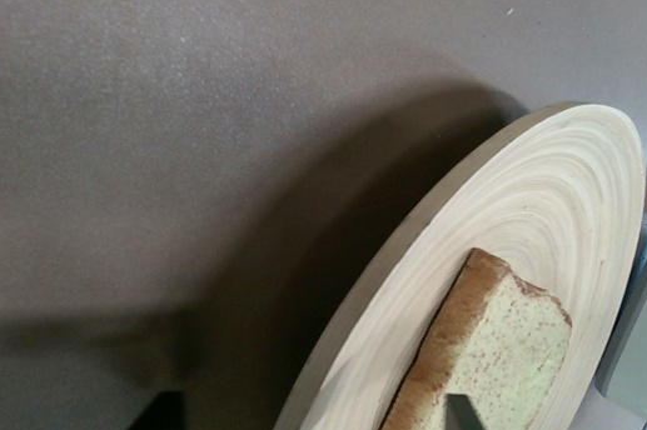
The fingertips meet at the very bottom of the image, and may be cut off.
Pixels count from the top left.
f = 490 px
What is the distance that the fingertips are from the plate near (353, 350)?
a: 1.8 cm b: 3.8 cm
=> b: 3.8 cm
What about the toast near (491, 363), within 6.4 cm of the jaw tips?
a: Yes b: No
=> b: No
